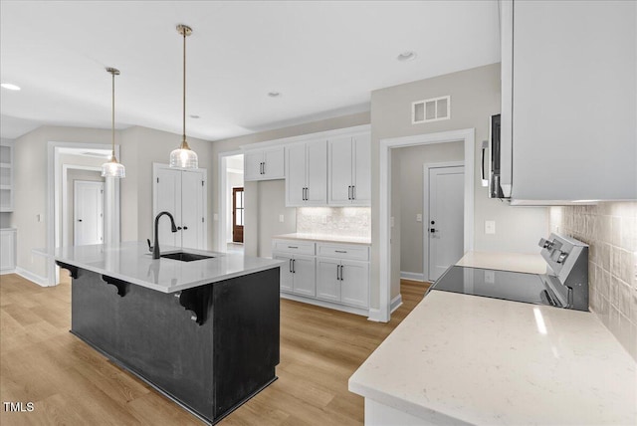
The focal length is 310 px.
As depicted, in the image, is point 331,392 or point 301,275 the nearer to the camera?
point 331,392

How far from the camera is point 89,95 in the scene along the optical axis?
3713 mm

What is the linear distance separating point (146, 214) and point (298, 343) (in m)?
3.74

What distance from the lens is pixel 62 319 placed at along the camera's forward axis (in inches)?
143

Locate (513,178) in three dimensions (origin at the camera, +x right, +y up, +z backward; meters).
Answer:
(0.41, 0.07, -0.65)

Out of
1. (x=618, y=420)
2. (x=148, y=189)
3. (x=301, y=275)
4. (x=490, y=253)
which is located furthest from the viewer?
(x=148, y=189)

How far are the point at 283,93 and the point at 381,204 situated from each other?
1756 mm

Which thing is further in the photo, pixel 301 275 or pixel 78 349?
pixel 301 275

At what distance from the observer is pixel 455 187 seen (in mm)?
5043

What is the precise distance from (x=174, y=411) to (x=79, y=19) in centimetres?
283

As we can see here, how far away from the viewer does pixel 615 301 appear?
90 cm

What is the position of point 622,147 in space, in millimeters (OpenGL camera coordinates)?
(576, 123, -580)

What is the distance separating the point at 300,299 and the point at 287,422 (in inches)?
92.8

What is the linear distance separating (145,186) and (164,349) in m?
3.77

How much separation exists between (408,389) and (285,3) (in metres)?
2.30

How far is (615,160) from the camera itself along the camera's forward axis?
1.93 ft

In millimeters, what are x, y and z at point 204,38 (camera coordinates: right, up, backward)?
(-917, 1406, -2465)

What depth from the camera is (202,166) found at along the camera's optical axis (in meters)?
6.09

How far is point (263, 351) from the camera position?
7.50 feet

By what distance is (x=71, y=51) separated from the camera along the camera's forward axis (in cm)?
267

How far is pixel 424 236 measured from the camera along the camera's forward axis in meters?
5.35

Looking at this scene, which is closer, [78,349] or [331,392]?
[331,392]

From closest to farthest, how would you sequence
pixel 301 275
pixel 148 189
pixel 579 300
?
pixel 579 300 < pixel 301 275 < pixel 148 189
